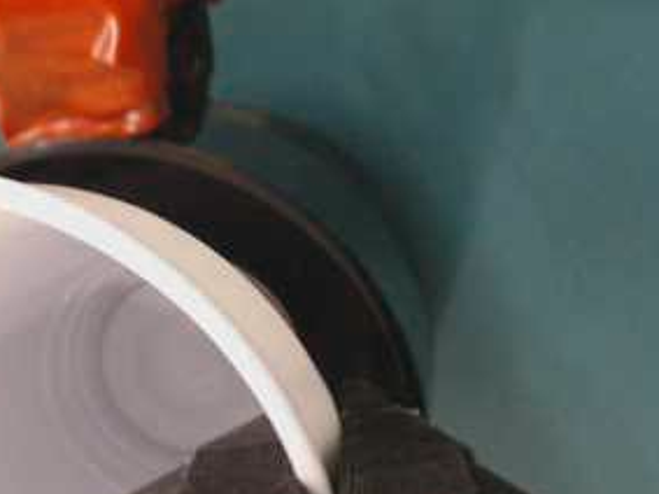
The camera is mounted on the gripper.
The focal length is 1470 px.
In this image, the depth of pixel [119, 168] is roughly 15 cm.
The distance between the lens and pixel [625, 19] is 21 cm.
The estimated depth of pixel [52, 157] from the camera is 15 cm.
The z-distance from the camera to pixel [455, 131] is 22 cm.
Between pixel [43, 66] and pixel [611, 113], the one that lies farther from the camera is pixel [611, 113].
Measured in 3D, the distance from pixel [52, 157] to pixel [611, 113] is 9 cm.
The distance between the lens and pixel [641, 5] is 21 cm.
